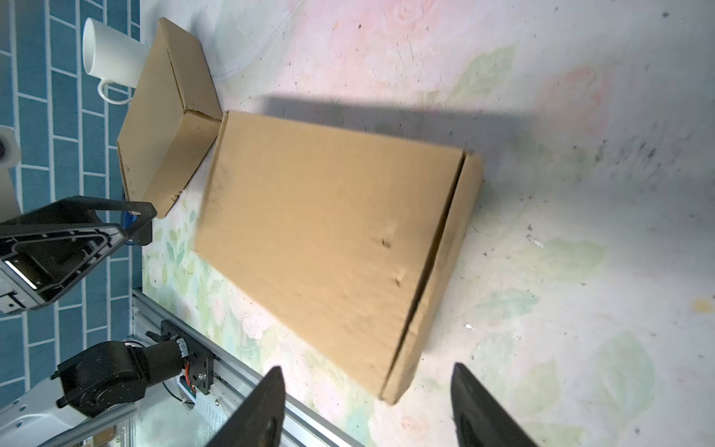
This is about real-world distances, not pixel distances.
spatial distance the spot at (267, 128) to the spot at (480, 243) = 8.6 in
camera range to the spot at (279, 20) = 12.4 in
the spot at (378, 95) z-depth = 9.5 in
